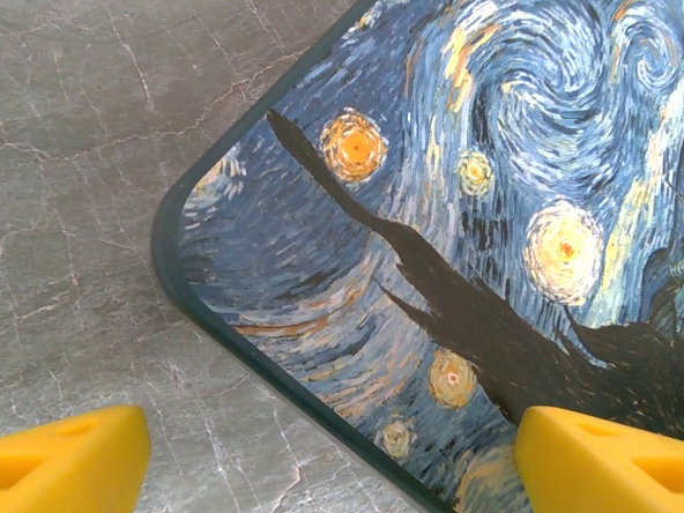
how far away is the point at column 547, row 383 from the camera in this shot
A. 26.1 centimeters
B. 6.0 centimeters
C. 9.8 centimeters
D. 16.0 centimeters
C
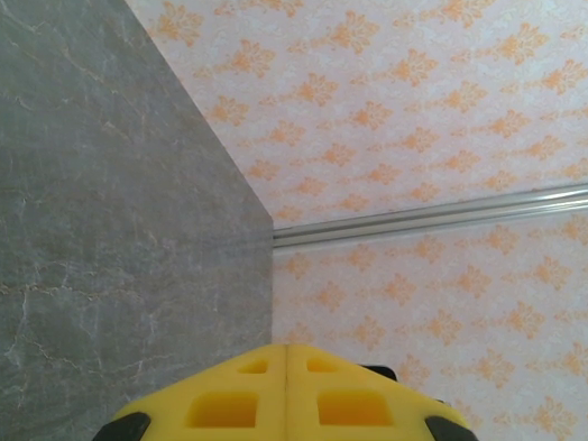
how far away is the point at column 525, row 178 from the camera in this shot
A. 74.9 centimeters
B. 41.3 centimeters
A
